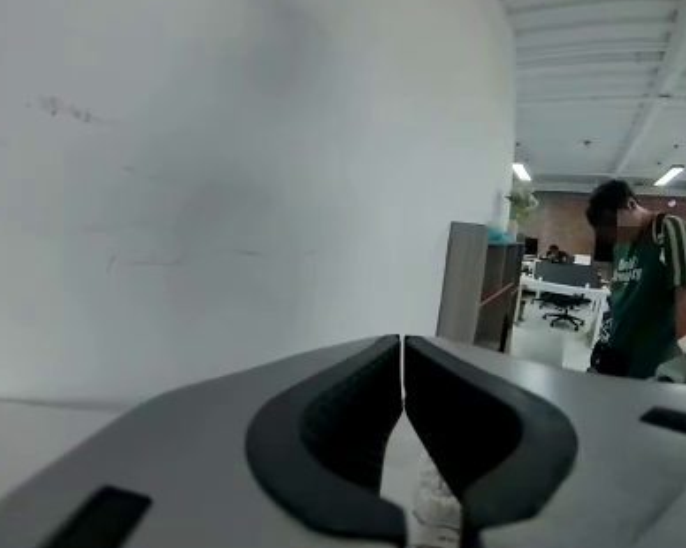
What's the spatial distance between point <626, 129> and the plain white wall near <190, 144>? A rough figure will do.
About 450cm apart.
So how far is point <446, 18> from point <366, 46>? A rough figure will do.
That's roughly 50cm.
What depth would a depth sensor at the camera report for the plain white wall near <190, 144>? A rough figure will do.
Around 29cm.
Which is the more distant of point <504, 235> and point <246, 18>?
Probably point <504, 235>.
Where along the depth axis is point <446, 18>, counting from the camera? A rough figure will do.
It's 57cm away.
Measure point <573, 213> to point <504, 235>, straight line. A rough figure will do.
513cm or so.
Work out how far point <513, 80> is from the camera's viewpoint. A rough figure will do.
126cm, roughly.
